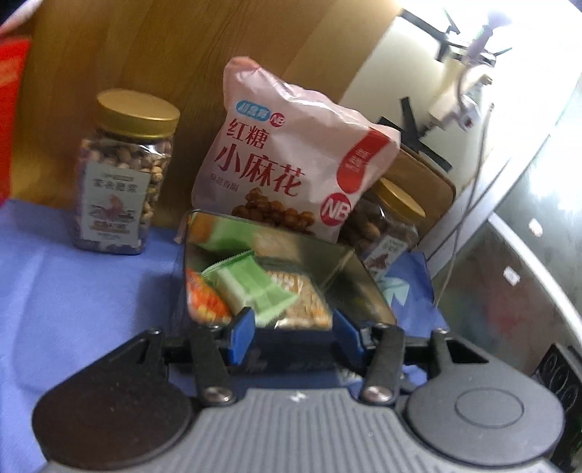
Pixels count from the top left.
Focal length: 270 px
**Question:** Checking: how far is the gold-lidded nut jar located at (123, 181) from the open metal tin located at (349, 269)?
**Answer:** 271 millimeters

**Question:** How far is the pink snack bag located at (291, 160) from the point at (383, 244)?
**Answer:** 184 millimeters

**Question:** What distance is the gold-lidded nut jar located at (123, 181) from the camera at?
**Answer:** 199 millimeters

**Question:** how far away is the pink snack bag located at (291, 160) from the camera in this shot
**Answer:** 275 millimeters

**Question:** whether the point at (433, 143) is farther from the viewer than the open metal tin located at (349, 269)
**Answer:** yes

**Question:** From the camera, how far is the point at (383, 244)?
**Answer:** 373 millimeters

